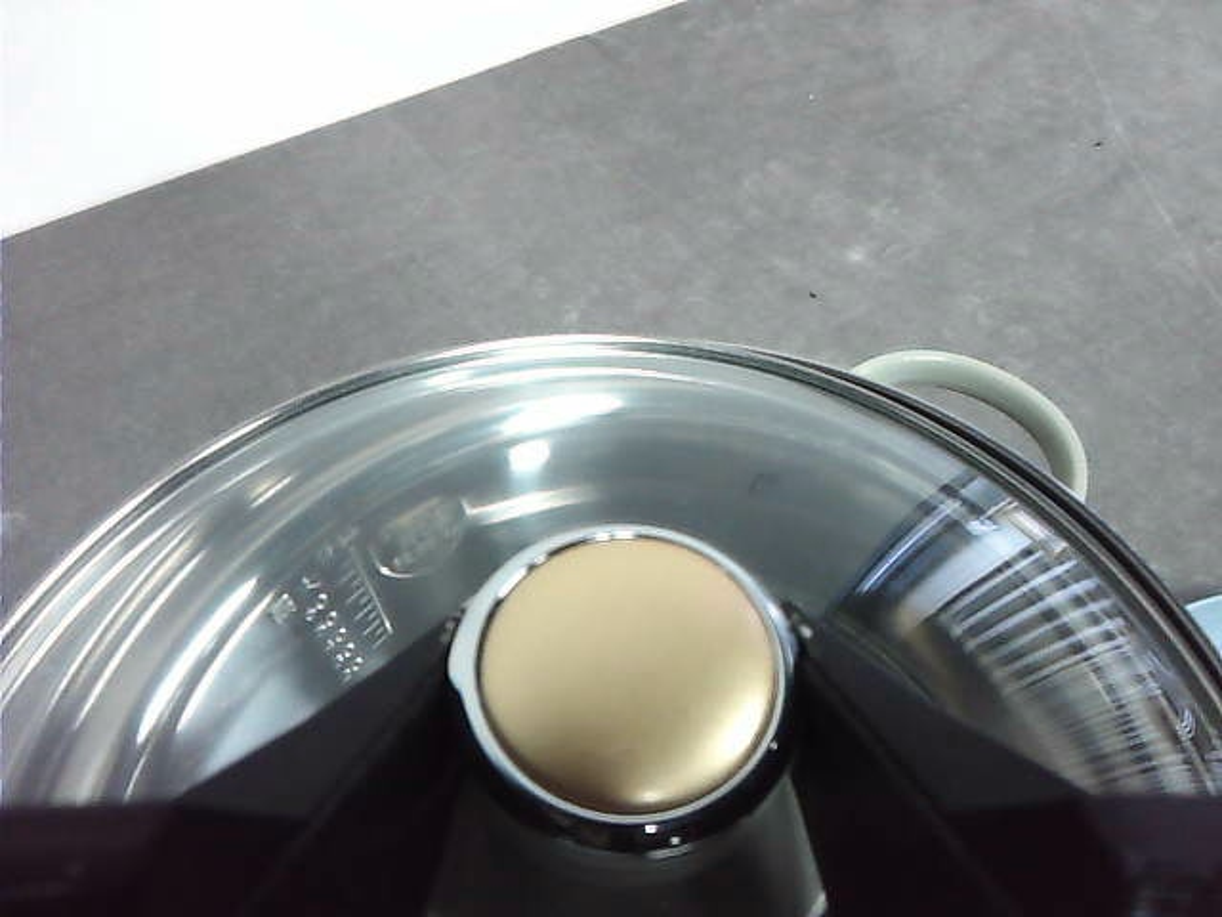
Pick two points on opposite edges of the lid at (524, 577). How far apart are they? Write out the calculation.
Physical span ≈ 19.1 cm
Opposite edges: (48, 577), (1148, 577)
Span in pixels = 1148 - 48 = 1100 px
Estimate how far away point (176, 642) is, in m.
0.156
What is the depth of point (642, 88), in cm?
55.7
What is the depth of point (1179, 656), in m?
0.148
